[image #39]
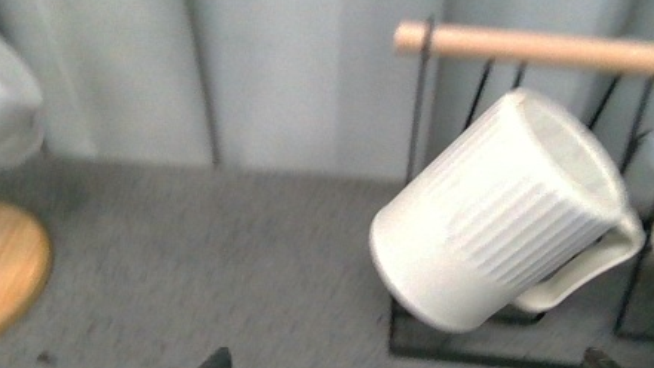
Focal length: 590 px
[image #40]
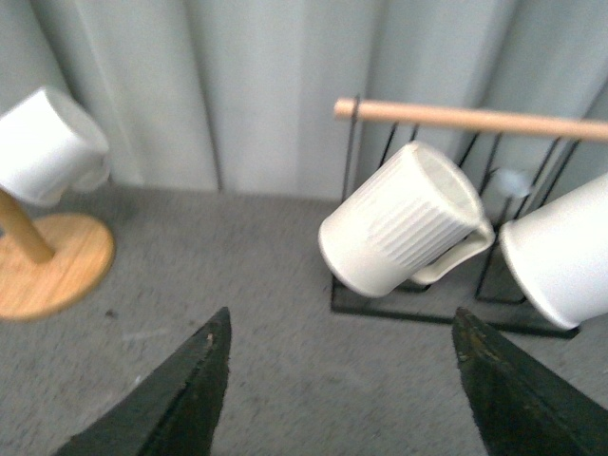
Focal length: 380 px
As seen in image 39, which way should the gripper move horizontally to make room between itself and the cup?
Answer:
left
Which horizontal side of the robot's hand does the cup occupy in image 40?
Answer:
right
